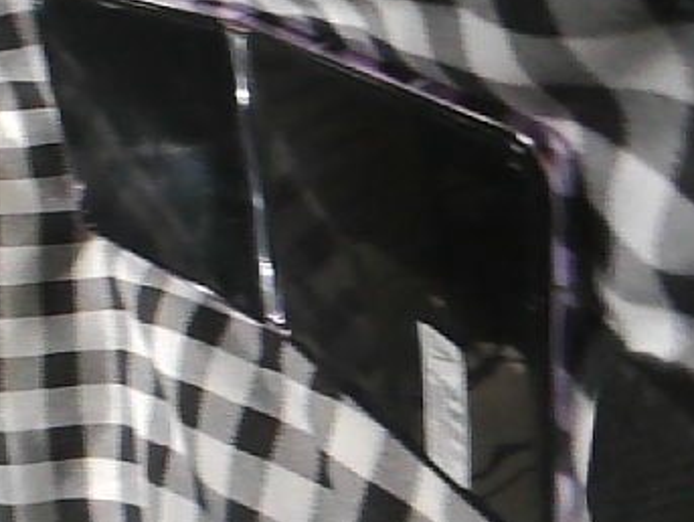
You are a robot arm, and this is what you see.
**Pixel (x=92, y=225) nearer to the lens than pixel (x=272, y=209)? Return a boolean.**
false

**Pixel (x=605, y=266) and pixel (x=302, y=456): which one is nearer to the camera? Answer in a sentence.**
Comparing pixel (x=605, y=266) with pixel (x=302, y=456), the nearer to the camera is pixel (x=605, y=266).

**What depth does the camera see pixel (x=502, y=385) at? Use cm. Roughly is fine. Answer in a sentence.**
The depth of pixel (x=502, y=385) is 16 cm.

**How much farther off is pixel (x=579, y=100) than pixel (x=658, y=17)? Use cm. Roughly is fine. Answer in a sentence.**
Behind pixel (x=658, y=17), at a greater camera distance, sits pixel (x=579, y=100), by 2 cm.

